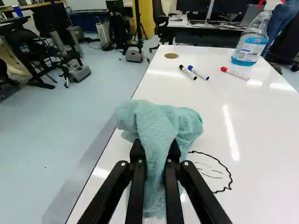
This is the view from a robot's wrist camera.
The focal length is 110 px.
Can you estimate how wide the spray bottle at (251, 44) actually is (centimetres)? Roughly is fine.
approx. 11 centimetres
